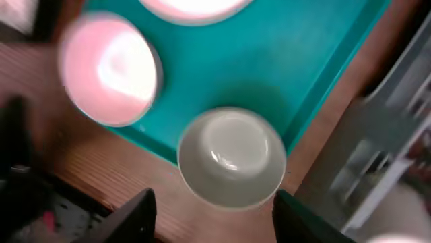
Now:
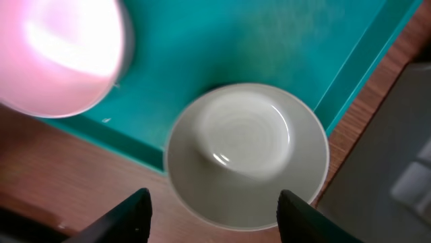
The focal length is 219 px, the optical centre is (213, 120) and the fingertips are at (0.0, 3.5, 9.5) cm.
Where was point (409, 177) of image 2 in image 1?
[340, 177]
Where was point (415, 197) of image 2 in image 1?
[343, 190]
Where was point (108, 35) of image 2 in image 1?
[148, 74]
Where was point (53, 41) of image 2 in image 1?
[115, 77]
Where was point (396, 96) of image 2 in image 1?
[346, 122]
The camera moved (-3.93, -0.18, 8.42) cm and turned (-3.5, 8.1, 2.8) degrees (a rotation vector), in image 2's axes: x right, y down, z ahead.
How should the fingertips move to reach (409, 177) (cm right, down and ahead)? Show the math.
In image 1: (340, 177)
Lens distortion: small
With the camera's turn undone = (340, 177) rotated by (3.5, -8.1, -2.8) degrees = (302, 155)
Shift in x = 302 − 409 = -107 px
Pixels from centre = 302 − 213 = 89 px
Depth = (focal length × move right − pixels from centre × move ahead) / shift = (219 × (-3.93) − 89 × 8.42) / (-107) = (-860.67 − 749.38) / (-107) = -1610.05 / (-107) = 15.0 cm
Right of the camera ≈ 13.6 cm
Down from the camera ≈ 3.9 cm
From the fingertips = (right, down, depth) − fingertips = (13.6, 3.9, 15.0) − (0.0, 3.5, 9.5) = (13.6, 0.4, 5.5) cm
Is that point where the fingertips would close? no
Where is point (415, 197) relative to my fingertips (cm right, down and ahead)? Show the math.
In image 1: (343, 190)
Lens distortion: small
With the camera's turn undone = (343, 190) rotated by (3.5, -8.1, -2.8) degrees = (305, 166)
Shift in x = 305 − 415 = -110 px
Pixels from centre = 305 − 213 = 92 px
Depth = (focal length × move right − pixels from centre × move ahead) / shift = (219 × (-3.93) − 92 × 8.42) / (-110) = (-860.67 − 774.64) / (-110) = -1635.31 / (-110) = 14.9 cm
Right of the camera ≈ 13.9 cm
Down from the camera ≈ 5.3 cm
From the fingertips = (right, down, depth) − fingertips = (13.9, 5.3, 14.9) − (0.0, 3.5, 9.5) = (13.9, 1.8, 5.4) cm
Is that point where the fingertips would close? no
